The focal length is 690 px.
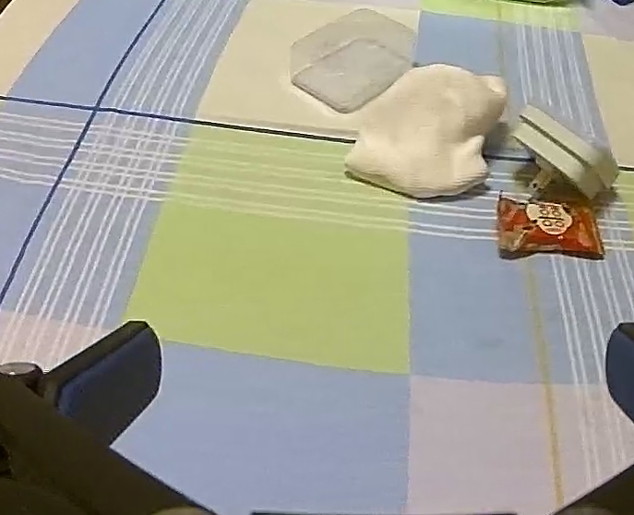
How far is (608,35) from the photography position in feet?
1.831

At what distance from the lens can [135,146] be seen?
1.433 ft

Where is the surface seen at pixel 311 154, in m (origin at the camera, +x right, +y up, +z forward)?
(-0.004, 0.066, 0.441)

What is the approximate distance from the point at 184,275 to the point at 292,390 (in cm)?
9.1

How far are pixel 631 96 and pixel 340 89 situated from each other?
23.5 cm

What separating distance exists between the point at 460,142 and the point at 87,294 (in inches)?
9.38

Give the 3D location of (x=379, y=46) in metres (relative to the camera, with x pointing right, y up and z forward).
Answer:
(0.048, 0.164, 0.520)

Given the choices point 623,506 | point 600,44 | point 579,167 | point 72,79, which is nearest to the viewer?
point 623,506

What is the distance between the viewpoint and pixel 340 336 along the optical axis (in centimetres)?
35.3

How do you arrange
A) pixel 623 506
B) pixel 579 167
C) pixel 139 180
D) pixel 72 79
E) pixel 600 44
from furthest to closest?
pixel 600 44
pixel 72 79
pixel 139 180
pixel 579 167
pixel 623 506

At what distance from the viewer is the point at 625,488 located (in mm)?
68

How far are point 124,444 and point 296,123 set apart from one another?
9.74 inches

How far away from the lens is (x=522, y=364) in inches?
13.57

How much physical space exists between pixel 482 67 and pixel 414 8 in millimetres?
95

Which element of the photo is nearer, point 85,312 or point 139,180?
point 85,312

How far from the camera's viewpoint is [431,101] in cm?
41.2

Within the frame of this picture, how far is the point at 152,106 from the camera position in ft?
1.518

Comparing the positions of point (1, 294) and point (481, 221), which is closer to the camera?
point (1, 294)

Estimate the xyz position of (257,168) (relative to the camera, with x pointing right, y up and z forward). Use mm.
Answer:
(-37, 55, 432)

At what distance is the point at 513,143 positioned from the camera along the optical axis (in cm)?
45.7

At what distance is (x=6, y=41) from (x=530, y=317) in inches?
17.50

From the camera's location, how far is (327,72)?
49.4 centimetres
